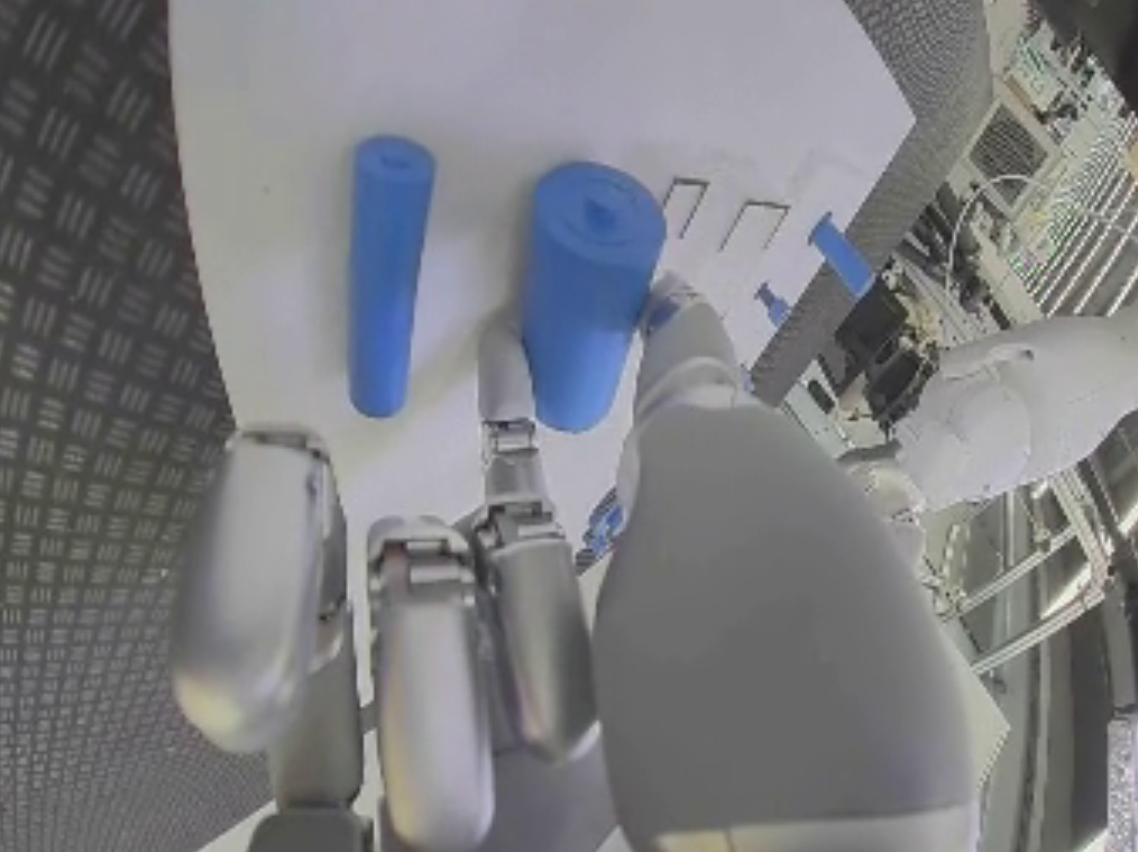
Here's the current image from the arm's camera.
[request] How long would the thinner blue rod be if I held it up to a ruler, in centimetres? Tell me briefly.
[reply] At full length, the thinner blue rod measures close to 4.8 centimeters.
